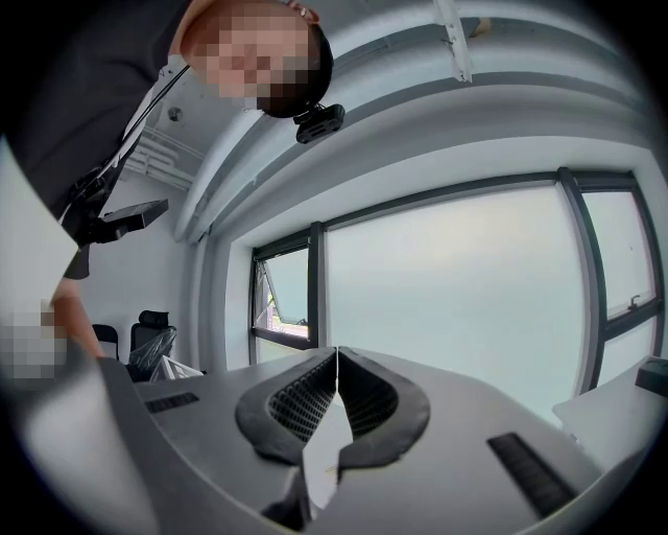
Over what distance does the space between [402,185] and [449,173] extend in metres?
0.236

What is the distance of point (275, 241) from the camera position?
1.385 m

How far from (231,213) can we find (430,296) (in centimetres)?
166.4

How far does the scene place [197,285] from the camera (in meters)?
1.459

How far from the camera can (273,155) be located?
0.691 metres

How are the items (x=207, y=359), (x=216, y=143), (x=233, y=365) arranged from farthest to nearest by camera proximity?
(x=207, y=359) > (x=233, y=365) > (x=216, y=143)

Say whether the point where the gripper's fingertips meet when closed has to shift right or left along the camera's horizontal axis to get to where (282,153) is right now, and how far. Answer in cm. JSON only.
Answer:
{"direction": "left", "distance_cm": 27.7}

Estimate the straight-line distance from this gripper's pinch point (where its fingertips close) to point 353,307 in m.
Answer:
0.880

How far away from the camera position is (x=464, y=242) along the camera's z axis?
669 mm

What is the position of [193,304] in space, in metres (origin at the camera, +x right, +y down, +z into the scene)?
(-1.628, 0.440, 1.402)

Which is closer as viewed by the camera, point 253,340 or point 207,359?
point 253,340

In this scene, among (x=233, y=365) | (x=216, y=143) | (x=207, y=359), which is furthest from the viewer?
(x=207, y=359)

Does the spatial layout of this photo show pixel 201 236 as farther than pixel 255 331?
Yes

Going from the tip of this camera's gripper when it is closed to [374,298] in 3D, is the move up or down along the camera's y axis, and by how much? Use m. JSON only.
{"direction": "down", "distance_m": 0.136}

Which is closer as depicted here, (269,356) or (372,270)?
(372,270)

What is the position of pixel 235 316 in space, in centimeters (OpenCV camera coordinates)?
(-95.8, 47.3, 130.0)

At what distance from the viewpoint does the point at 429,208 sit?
78.7cm

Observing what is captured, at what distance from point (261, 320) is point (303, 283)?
65.7 cm

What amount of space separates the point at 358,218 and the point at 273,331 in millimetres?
1089

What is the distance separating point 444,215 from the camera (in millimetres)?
739

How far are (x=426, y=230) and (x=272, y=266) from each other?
1385 mm

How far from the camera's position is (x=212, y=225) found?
155.1 cm

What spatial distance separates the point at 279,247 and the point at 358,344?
1.003 meters

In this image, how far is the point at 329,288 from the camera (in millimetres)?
1065

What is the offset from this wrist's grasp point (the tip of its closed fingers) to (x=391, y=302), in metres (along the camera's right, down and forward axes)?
(0.309, 0.149, 0.728)

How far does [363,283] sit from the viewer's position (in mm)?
942

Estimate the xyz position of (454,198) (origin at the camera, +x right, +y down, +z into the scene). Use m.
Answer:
(0.631, -0.365, 0.698)
